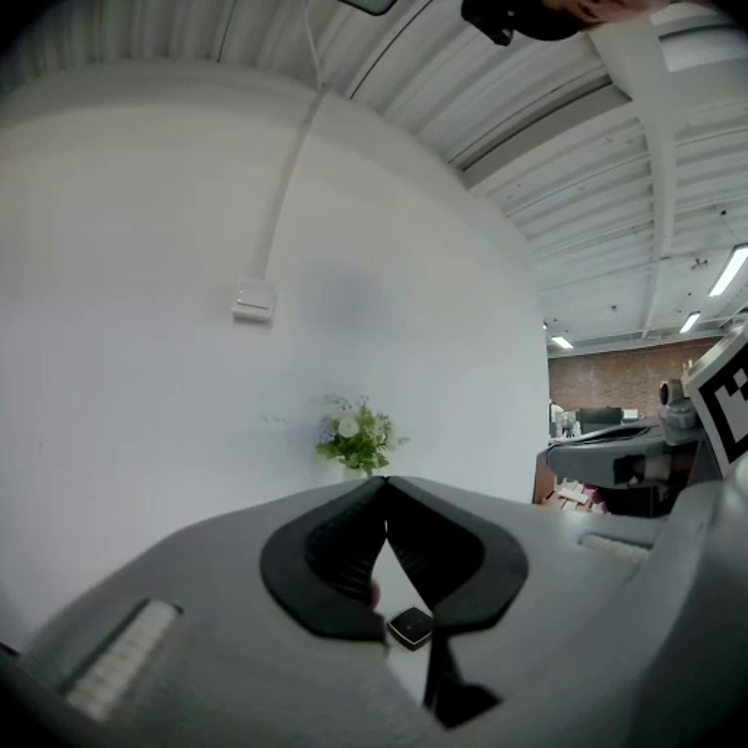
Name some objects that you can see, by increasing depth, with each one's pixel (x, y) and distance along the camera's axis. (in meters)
1. white wall switch box: [256, 298], 0.420 m
2. green flower bouquet: [358, 437], 0.446 m

